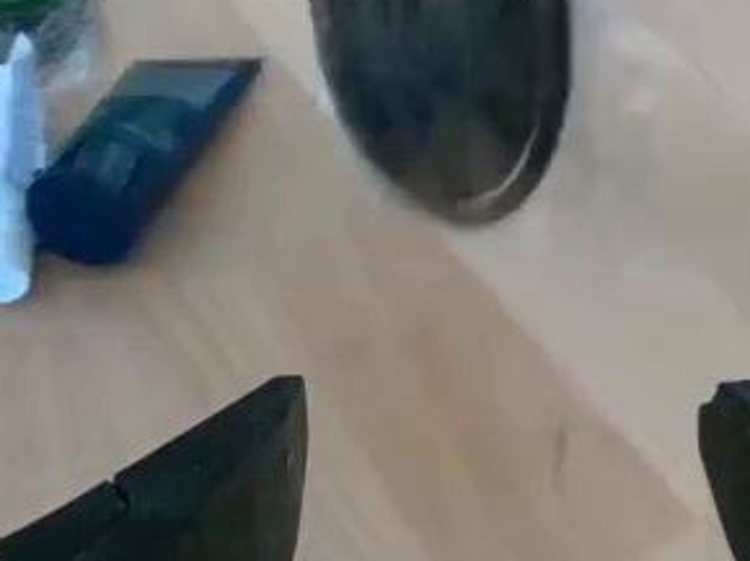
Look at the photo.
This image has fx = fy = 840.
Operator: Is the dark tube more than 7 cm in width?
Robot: no
